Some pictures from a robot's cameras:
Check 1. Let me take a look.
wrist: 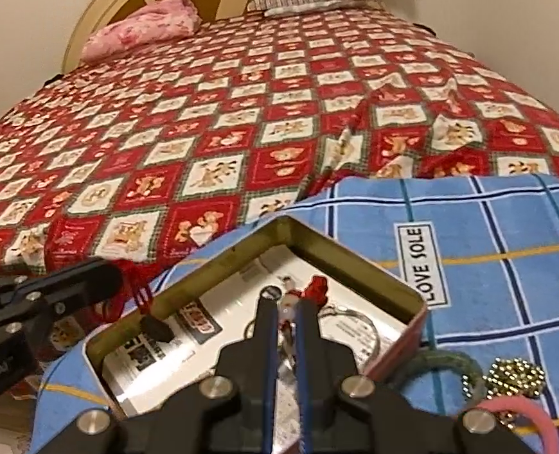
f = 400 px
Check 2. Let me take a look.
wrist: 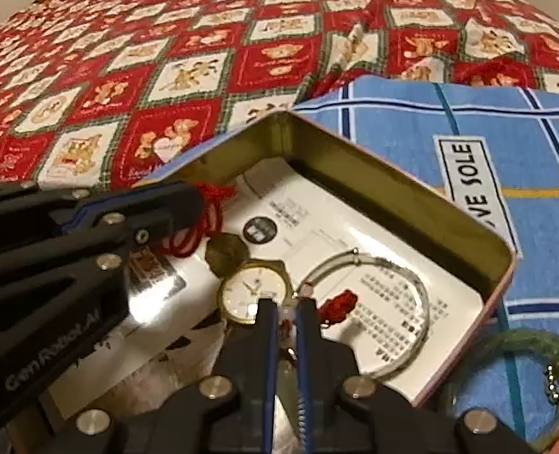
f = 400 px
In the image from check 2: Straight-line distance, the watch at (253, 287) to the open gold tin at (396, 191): 8.2 centimeters.
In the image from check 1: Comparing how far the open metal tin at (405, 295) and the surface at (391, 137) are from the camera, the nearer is the open metal tin at (405, 295).
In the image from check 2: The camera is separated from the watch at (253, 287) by 18.2 centimeters.
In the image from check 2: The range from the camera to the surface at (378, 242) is 19.9 centimeters.
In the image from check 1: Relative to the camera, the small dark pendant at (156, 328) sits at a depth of 28.2 centimeters.
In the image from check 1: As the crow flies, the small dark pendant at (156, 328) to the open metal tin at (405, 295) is 18.5 centimeters.
